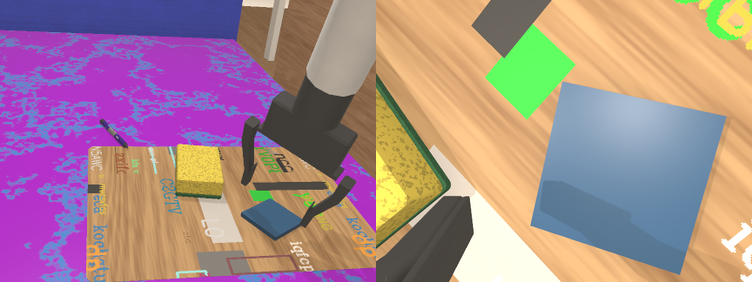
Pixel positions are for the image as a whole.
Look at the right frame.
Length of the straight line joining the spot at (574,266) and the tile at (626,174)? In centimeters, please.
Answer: About 5.3cm.
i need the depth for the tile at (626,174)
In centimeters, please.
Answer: About 12.7cm.
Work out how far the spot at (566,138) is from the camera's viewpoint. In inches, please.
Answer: About 5.2in.
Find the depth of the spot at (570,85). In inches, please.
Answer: About 5.1in.
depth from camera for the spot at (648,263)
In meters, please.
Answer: About 0.127m.
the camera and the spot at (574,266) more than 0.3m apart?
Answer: No.
